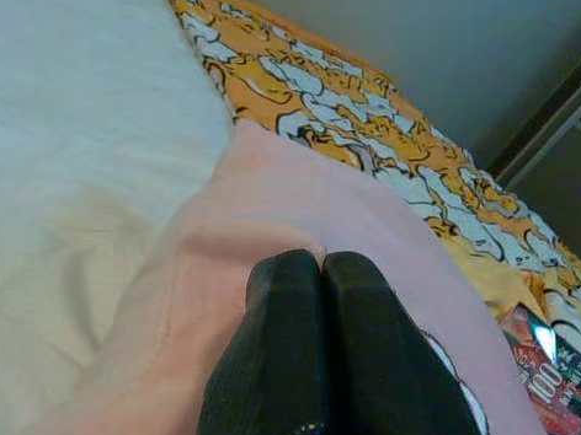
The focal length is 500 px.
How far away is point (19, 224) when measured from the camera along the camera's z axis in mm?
349

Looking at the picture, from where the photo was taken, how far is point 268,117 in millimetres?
759

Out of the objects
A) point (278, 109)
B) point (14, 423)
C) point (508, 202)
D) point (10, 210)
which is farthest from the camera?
point (508, 202)

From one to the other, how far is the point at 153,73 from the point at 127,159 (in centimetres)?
25.1

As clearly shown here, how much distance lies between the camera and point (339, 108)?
98.7 centimetres

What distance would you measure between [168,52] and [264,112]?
18.5cm

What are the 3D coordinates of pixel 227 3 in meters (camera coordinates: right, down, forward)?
(-0.151, -0.509, 1.167)

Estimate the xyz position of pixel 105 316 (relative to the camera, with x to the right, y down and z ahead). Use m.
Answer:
(-0.123, 0.066, 0.323)

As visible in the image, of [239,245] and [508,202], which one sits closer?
[239,245]

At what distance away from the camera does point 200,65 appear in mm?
807

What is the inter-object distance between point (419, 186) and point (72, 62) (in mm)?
586

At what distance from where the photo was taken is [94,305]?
12.82 inches

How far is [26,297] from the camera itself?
30.4cm

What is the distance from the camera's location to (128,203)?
0.435 metres

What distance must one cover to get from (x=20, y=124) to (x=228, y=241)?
391mm

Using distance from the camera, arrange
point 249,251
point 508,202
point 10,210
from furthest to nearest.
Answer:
point 508,202, point 10,210, point 249,251

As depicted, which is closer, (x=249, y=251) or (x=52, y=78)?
(x=249, y=251)

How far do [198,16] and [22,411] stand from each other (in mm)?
861

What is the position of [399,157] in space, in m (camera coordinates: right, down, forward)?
(0.207, -0.113, 0.948)

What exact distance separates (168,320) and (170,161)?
0.429 metres

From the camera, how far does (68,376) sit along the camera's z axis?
27.7 cm

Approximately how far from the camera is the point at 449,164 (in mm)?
1101

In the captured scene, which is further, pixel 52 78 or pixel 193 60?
pixel 193 60
